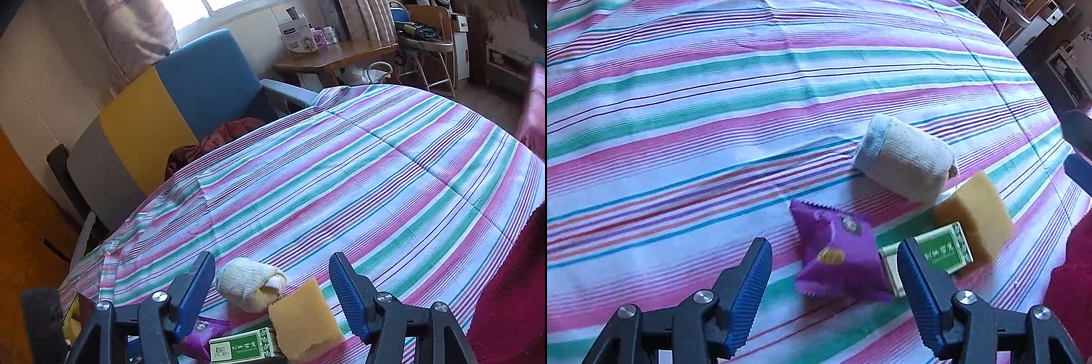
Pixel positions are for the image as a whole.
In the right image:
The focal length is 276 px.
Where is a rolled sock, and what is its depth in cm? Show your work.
Position in the image: (905, 160)
Opposite edges: (862, 138), (947, 180)
Size in pixels = √((947 − 862)² + (180 − 138)²) = 95 px
Actual size ≈ 6.8 cm
Depth = focal length × actual size / size in pixels = 276 × 6.8 / 95 = 19.8 cm
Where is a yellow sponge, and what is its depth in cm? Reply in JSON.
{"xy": [977, 215], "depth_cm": 18.5}
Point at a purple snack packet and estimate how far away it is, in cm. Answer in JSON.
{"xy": [840, 255], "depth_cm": 13.7}
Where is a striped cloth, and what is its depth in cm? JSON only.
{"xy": [661, 108], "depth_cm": 17.2}
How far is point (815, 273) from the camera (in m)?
0.14
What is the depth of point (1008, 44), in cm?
165.2
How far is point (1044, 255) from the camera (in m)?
0.25
